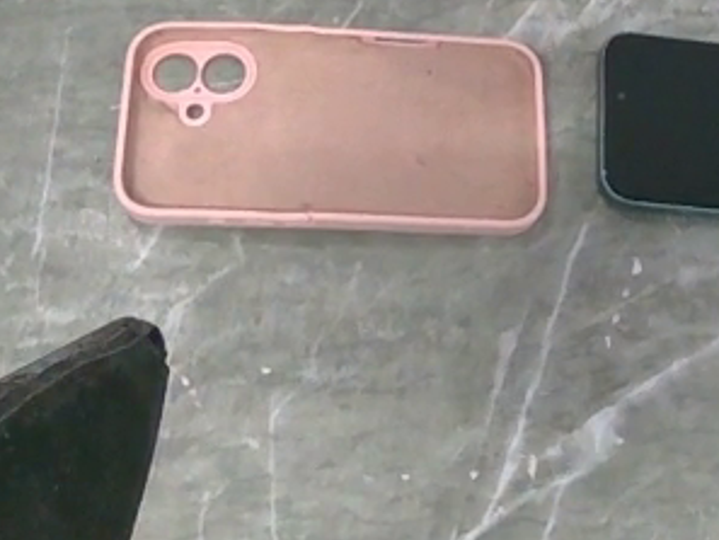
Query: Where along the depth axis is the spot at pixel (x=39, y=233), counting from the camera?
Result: 14.9 inches
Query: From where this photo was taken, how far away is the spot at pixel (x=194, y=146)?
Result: 15.2 inches
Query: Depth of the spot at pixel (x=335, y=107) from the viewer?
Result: 15.3 inches
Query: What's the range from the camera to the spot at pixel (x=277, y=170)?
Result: 15.1 inches
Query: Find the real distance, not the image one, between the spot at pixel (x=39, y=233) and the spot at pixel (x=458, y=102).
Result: 6.1 inches
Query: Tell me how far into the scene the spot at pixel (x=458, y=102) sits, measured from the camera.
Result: 15.3 inches
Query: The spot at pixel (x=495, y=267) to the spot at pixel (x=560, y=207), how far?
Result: 1.4 inches
